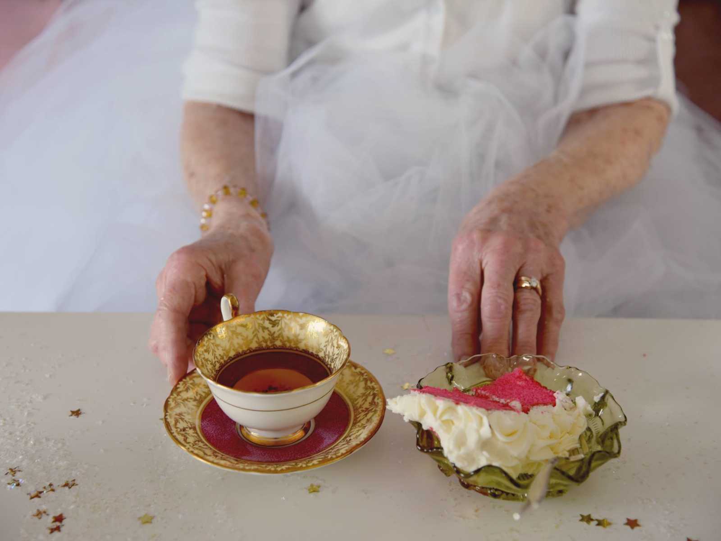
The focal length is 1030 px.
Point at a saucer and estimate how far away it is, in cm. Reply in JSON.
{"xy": [298, 456], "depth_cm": 63.5}
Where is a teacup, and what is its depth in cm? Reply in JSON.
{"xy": [270, 337], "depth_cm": 69.6}
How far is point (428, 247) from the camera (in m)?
0.99
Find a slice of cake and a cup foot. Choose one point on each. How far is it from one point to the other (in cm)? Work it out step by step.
Slice of cake: at (499, 422), depth ≈ 60.1 cm
Cup foot: at (276, 440), depth ≈ 64.8 cm
Gap in the image plane ≈ 13.5 cm
Depth gap = 64.8 − 60.1 = 4.7 cm
Total distance = √(gap in the image plane² + depth gap²) = √(13.5² + 4.7²) = 14.3 cm
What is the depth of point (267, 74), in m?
1.14
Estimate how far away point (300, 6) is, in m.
1.19
